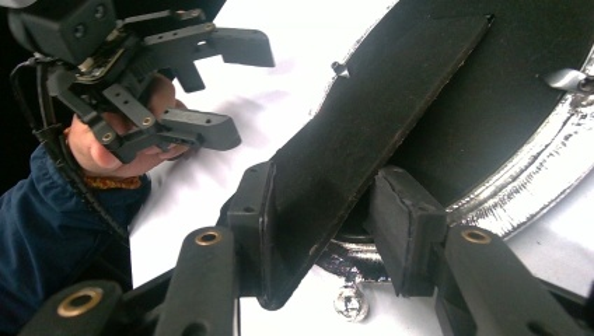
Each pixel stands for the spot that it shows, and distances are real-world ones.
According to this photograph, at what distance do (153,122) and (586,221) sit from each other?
0.18 m

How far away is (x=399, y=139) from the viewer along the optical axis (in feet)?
0.29

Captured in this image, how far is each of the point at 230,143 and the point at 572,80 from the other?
0.15 m

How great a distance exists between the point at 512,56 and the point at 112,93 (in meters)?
0.20

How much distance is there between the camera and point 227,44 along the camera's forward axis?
206 millimetres

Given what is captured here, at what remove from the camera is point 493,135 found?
0.10m

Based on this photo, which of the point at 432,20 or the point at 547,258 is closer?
the point at 547,258

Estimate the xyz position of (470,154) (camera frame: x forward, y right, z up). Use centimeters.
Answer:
(8.9, 5.1, 0.4)

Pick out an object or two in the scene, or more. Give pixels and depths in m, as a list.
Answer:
- small shiny bead [348, 301]: 0.115 m

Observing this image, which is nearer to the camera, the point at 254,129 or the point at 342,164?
the point at 342,164

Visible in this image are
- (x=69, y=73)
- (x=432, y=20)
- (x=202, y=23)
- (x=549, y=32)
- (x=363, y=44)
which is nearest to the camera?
(x=549, y=32)

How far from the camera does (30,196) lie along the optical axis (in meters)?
0.26

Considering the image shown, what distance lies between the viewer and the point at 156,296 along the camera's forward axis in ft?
0.20

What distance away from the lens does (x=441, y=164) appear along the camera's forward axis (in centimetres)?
9.2

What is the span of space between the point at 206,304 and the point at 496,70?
115 mm

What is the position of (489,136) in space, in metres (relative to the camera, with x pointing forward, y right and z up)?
(0.094, 0.060, 0.010)

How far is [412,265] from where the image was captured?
6.7 cm

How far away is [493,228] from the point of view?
81mm
